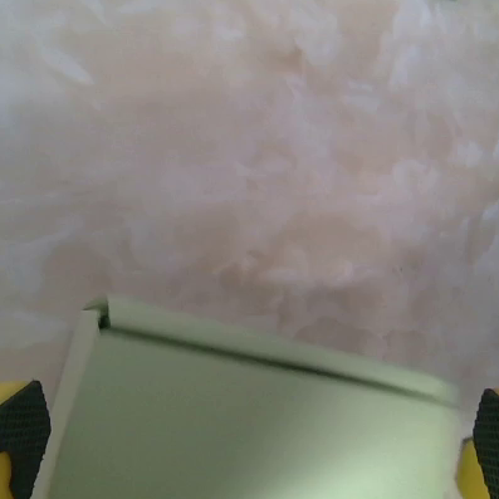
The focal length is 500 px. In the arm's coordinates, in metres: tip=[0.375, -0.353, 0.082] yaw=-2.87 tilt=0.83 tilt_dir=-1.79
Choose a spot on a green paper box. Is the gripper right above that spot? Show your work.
Green paper box: pixel (195, 422)
Where the gripper would land: (169, 391)
Offset right in the image ≈ 0.008 m
Offset up in the image ≈ -0.008 m
Image right, in the arm's axes = (cos(yaw), sin(yaw)) = (cos(-2.87), sin(-2.87)) = (-0.963, -0.268)
Image up, in the arm's axes = (-sin(yaw), cos(yaw)) = (0.268, -0.963)
Move = offset right × image right + offset up × image up = 0.008 × (-0.963, -0.268) + (-0.008) × (0.268, -0.963) = (-0.010, 0.006) m
New position = tip + move = (0.375, -0.353) + (-0.010, 0.006) = (0.365, -0.347) m
Distance to move = √((-0.010)² + 0.006²) = 0.012 m
Lined up (within 0.02 m)? 0.012 < 0.02, so yes
